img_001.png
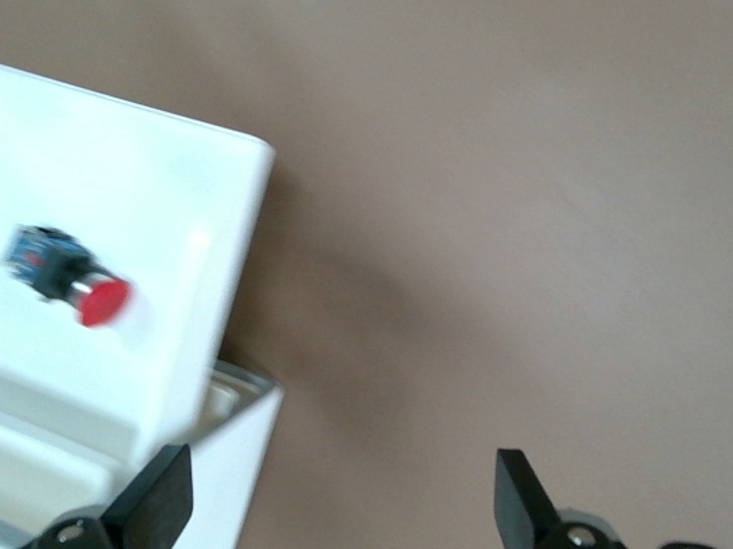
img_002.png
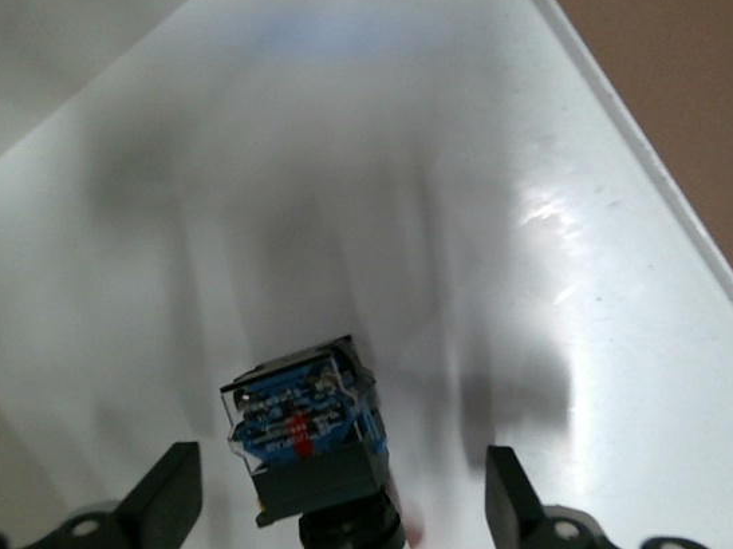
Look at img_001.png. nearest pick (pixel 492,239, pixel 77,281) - pixel 77,281
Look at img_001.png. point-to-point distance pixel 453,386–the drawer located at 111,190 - 0.32 m
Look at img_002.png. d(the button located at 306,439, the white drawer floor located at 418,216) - 0.07 m
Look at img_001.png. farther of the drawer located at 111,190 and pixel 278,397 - pixel 278,397
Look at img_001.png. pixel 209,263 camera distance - 0.35 m
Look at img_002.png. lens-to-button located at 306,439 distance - 0.14 m
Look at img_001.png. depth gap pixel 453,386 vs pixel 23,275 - 0.12 m
